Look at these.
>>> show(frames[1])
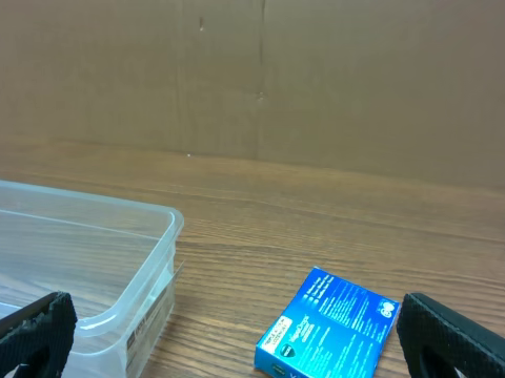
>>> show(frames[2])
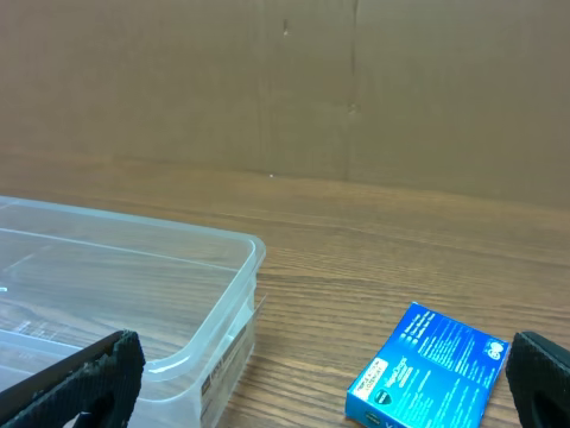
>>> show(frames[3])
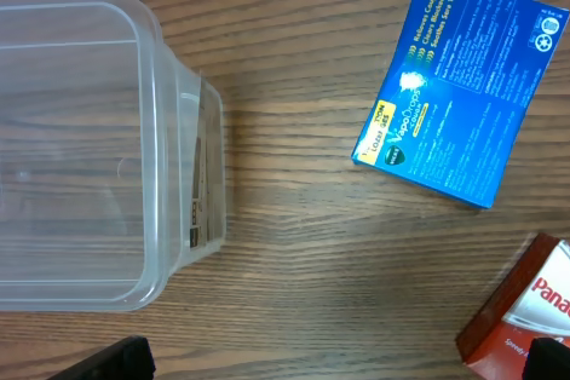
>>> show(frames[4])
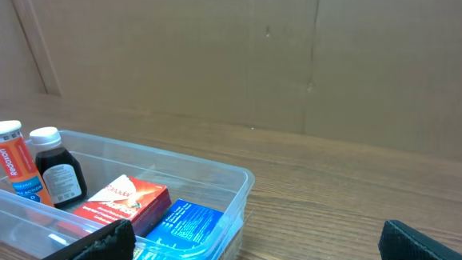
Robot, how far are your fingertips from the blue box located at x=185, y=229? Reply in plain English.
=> Measured from the fingertips, the blue box located at x=185, y=229 is 228 millimeters away.
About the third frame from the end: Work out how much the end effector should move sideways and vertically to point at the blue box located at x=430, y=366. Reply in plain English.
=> The gripper is lined up with the blue box located at x=430, y=366 once it moves 79 millimeters to the right and 145 millimeters down.
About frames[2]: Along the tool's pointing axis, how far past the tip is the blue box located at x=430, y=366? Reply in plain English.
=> The remaining forward travel before the fingers are even with the blue box located at x=430, y=366 is 134 millimeters.
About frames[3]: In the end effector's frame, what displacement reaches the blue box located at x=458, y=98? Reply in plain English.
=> Seen from the gripper's frame, the fingertips reach the blue box located at x=458, y=98 by moving 66 millimeters to the right, 41 millimeters up and 147 millimeters forward.
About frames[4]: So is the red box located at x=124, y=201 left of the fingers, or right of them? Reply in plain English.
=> The lateral correction needed for the red box located at x=124, y=201 is to the left.
